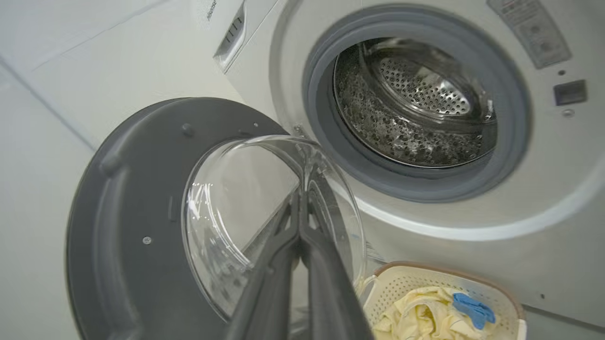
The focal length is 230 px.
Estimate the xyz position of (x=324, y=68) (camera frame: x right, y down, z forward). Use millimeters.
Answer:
(35, -152, 358)

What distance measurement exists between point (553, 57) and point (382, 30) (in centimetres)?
15.9

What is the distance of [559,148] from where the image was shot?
23.1cm

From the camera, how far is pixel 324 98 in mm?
405

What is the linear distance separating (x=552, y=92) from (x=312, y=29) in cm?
27.1

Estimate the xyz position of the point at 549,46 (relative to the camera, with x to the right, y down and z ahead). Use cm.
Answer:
(21.0, -10.3, 18.7)

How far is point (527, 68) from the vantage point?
206 mm

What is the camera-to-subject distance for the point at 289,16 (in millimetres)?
331

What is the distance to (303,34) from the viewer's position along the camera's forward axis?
0.332 meters

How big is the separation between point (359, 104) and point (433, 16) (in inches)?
7.53

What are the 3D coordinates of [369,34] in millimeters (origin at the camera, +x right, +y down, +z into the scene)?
(81, -160, 278)

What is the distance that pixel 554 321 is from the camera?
33.3cm

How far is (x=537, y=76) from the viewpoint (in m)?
0.205

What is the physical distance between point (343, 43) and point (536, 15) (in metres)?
0.190

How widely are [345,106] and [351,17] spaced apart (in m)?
0.158

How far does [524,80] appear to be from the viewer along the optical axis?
214 mm

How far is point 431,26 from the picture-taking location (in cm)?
23.5

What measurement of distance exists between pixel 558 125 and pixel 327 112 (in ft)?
0.967
